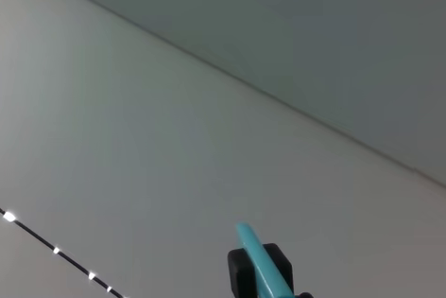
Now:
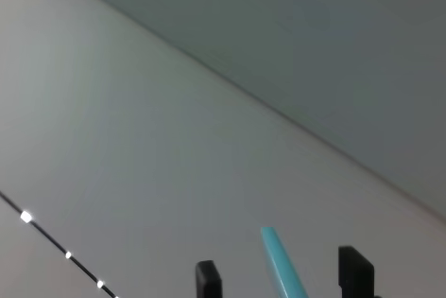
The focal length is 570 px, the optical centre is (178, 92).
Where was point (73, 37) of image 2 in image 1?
[41, 28]
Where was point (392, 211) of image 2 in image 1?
[376, 176]
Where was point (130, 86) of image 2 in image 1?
[105, 74]
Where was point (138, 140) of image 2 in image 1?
[117, 128]
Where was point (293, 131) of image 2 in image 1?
[272, 105]
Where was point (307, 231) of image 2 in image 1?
[294, 204]
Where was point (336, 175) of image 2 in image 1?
[318, 146]
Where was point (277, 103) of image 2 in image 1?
[254, 79]
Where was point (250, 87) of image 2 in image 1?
[226, 65]
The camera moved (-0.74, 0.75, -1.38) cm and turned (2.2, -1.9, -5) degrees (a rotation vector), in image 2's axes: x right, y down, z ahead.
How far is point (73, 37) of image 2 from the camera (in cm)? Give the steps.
Same point in image 1: (41, 28)
Lens distortion: small
Corrected for the turn = (41, 28) rotated by (-2.2, 1.9, 5) degrees = (66, 40)
Disparity in x = 66 - 73 = -7 px, too small to triangulate
Depth by eye ≈ 96.4 cm
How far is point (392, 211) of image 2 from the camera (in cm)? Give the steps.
Same point in image 1: (376, 176)
Lens distortion: small
Corrected for the turn = (376, 176) rotated by (-2.2, 1.9, 5) degrees = (390, 218)
Disparity in y = 218 - 211 = 7 px, too small to triangulate
Depth by eye ≈ 77.1 cm
